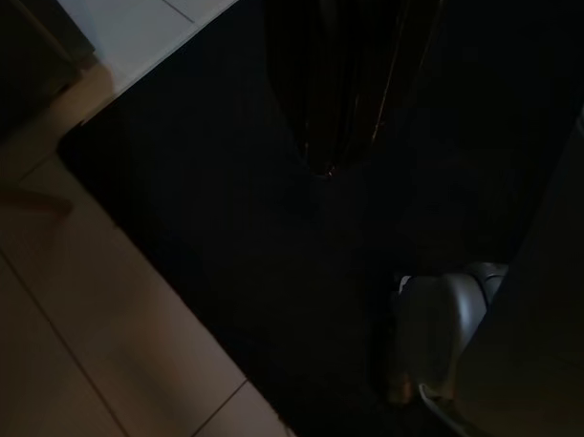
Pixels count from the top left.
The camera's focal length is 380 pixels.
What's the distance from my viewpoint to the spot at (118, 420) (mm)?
The depth is 529 millimeters.
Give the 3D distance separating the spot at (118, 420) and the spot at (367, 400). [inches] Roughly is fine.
Just about 14 inches.
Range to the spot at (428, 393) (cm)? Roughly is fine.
Maybe 25 centimeters.
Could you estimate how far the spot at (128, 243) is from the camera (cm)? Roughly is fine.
Close to 59 centimeters.
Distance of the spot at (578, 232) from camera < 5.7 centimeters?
no
